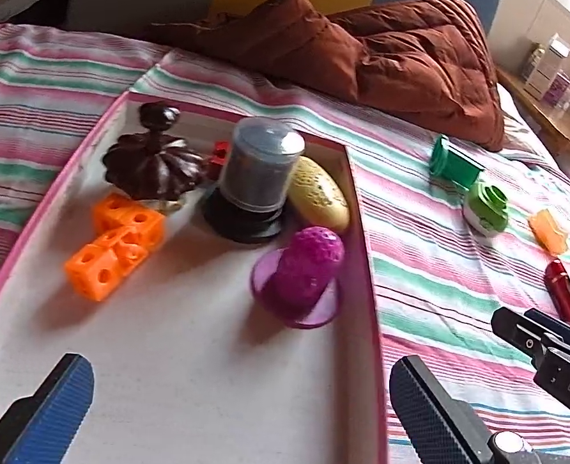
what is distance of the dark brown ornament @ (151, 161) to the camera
222 millimeters.
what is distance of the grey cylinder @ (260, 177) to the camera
226 millimeters.
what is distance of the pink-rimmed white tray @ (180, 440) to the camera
156 millimeters.
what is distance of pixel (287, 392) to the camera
189 millimeters.
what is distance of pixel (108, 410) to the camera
153 millimeters.
